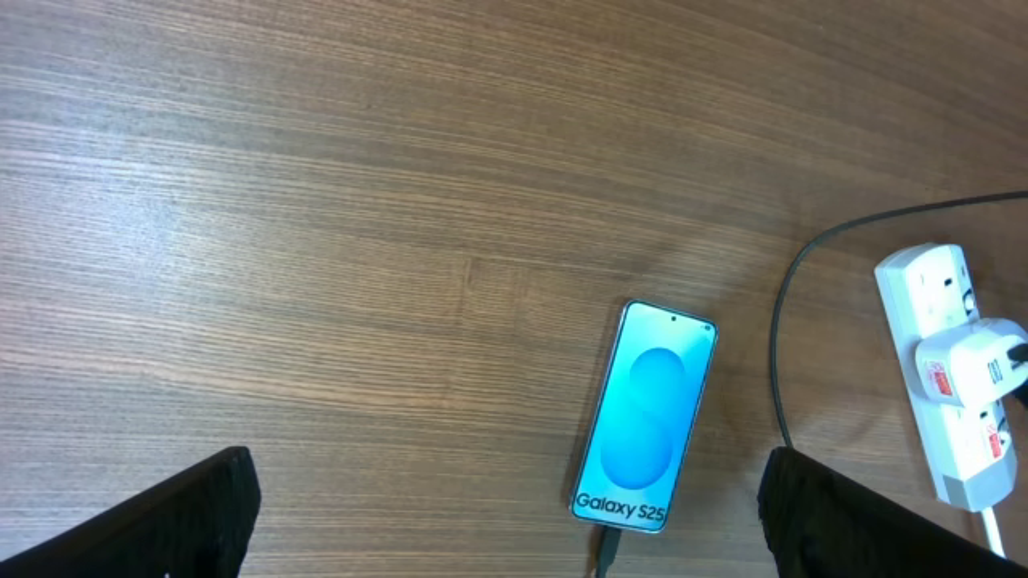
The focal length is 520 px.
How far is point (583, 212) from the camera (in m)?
0.334
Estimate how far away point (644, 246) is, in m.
0.345
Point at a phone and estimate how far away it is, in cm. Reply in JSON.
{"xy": [648, 408], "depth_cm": 34.0}
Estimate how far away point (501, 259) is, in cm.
32.3
